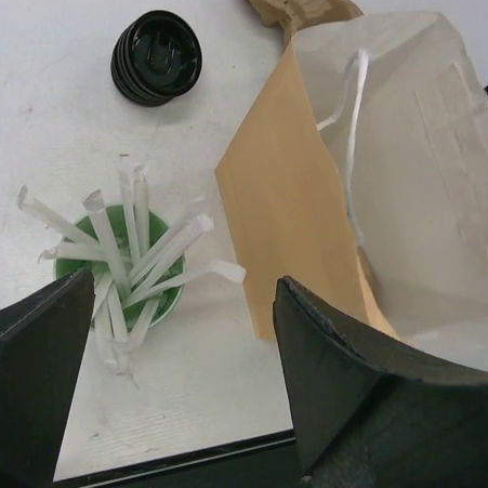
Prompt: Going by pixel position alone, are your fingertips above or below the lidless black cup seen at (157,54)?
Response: below

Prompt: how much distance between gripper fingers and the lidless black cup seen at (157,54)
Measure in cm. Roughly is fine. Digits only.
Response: 39

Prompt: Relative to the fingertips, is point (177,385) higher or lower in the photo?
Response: lower

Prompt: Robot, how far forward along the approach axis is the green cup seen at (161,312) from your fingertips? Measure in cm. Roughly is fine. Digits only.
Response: 9

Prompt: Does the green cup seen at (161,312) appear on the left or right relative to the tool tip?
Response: left

